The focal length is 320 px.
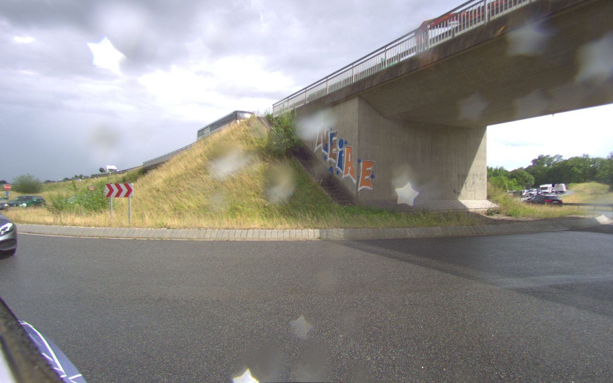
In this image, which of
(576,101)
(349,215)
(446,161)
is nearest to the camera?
(349,215)

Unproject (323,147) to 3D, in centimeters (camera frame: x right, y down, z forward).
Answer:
(123, -235, 1808)

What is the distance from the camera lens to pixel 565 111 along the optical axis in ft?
52.7

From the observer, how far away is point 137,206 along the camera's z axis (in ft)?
50.5

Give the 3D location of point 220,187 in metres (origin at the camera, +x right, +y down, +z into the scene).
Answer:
(-3.91, -0.15, 15.29)

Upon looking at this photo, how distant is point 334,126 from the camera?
1722 centimetres

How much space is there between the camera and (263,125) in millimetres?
20726

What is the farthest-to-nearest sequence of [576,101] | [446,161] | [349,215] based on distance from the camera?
1. [446,161]
2. [576,101]
3. [349,215]

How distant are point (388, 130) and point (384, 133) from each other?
1.10 feet

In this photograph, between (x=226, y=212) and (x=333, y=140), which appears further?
(x=333, y=140)

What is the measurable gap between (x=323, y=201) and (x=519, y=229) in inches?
289

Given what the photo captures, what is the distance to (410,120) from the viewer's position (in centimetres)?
1727

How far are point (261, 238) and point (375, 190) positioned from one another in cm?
880

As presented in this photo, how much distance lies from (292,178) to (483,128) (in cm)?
1408

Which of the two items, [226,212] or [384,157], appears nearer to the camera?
[226,212]

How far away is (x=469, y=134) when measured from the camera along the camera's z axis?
66.9 feet

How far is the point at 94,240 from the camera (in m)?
9.53

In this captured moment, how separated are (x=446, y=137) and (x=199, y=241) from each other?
631 inches

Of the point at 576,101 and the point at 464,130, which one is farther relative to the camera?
the point at 464,130

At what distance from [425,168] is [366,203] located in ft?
16.2

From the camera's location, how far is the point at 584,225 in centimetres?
1240

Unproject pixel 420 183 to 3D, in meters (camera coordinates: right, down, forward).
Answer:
(6.69, -0.37, 18.01)

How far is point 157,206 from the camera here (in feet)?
48.6
